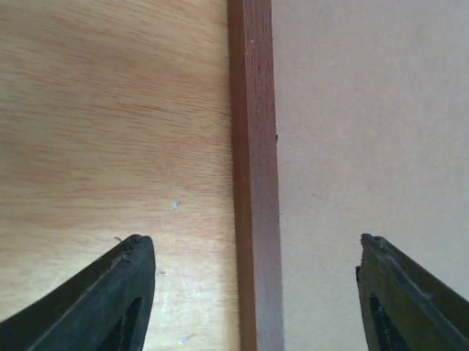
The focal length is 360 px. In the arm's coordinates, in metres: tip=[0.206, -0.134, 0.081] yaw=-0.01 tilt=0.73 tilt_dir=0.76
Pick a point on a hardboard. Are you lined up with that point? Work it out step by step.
Hardboard: at (413, 80)
Where the gripper would land, going straight down: (167, 210)
Error right in the picture ≈ 0.163 m
Error up in the picture ≈ 0.072 m
Picture right, in the arm's axes = (cos(yaw), sin(yaw)) = (cos(-0.01), sin(-0.01)) = (1.000, -0.010)
Picture up, in the arm's axes = (-sin(yaw), cos(yaw)) = (0.010, 1.000)
Move = error right * picture right + error up * picture up = 0.163 * (1.000, -0.010) + 0.072 * (0.010, 1.000) = (0.164, 0.070) m
Goal = tip + move = (0.206, -0.134) + (0.164, 0.070) = (0.370, -0.064) m
Length of the move = sqrt(0.164^2 + 0.070^2) = 0.178 m
Lined up (within 0.02 m)? 0.178 >= 0.02, so no
